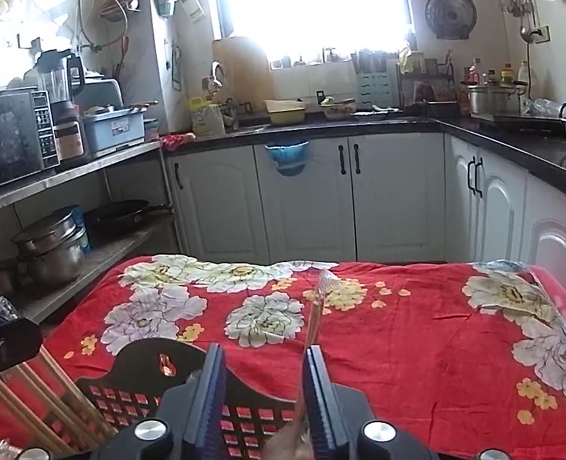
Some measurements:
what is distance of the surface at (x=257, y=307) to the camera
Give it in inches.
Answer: It's about 21 inches away.
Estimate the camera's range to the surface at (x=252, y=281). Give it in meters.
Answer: Depth: 0.60 meters.
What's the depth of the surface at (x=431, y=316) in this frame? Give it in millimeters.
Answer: Maybe 468 millimeters.
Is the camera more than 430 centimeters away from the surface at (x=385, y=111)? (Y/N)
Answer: N
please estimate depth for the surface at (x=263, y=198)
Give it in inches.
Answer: That's 69 inches.
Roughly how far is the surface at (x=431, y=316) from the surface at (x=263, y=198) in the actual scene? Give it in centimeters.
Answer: Somewhere around 133 centimeters.
